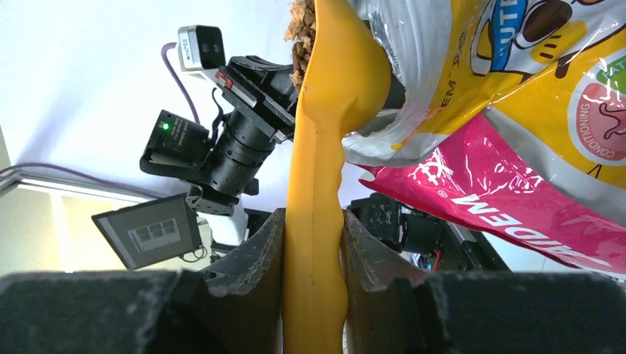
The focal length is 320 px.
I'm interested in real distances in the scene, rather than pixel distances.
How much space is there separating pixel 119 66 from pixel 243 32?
27.4cm

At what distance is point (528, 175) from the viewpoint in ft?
0.618

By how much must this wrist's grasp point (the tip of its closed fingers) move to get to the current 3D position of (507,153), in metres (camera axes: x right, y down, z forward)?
(0.117, -0.032, 0.042)

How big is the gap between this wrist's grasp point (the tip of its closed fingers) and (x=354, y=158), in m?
0.049

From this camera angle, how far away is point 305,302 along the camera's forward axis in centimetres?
10.6

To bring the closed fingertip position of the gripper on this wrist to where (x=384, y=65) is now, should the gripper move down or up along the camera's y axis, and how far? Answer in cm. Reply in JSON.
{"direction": "up", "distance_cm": 7.5}

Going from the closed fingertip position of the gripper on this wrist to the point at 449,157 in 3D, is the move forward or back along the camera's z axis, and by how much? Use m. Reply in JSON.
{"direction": "forward", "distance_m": 0.066}

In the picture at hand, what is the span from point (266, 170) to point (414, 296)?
30.88 inches

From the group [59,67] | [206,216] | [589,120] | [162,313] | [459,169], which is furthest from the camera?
[59,67]

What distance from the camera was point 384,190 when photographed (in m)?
0.252

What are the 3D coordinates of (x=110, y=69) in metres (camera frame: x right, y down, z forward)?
(-0.435, -0.230, 0.666)

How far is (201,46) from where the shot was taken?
31.6 cm

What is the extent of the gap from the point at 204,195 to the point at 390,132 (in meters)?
0.290

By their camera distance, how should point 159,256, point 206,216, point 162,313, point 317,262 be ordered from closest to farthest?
point 162,313, point 317,262, point 206,216, point 159,256

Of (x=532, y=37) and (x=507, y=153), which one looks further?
(x=507, y=153)

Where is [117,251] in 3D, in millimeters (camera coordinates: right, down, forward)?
(-489, 180, 775)

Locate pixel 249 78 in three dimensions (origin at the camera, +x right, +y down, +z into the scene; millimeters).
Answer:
(-65, -97, 310)

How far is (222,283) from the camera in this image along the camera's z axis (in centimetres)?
6.5

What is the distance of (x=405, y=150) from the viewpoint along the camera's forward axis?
0.198 meters

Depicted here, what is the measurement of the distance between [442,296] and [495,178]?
0.628 feet

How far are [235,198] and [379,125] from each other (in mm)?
284

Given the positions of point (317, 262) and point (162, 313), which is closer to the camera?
point (162, 313)

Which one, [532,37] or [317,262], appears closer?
[317,262]

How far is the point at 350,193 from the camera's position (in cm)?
86.2

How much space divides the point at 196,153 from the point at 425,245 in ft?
1.204

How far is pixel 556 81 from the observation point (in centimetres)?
16.3

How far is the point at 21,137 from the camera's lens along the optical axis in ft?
2.405
